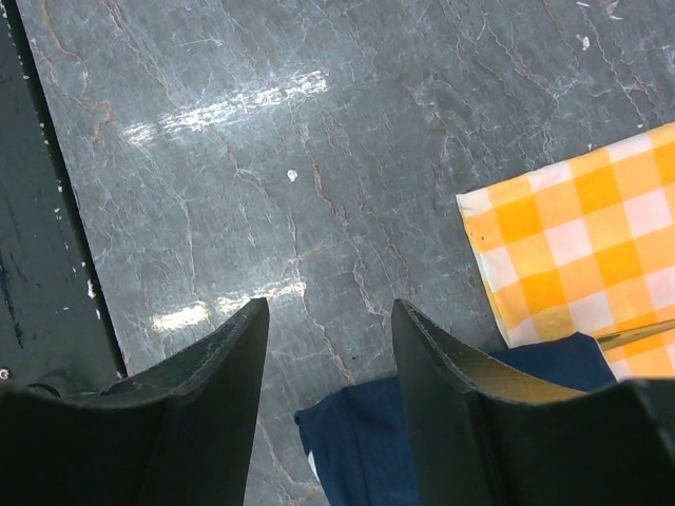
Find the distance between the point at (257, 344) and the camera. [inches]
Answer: about 5.0 inches
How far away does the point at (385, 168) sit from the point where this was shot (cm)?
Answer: about 27.0 centimeters
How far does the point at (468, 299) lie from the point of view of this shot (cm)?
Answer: about 27.6 centimeters
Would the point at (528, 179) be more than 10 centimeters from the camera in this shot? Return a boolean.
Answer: true
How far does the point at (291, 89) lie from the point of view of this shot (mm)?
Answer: about 267 millimeters
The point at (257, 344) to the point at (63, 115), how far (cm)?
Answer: about 24.9 centimeters
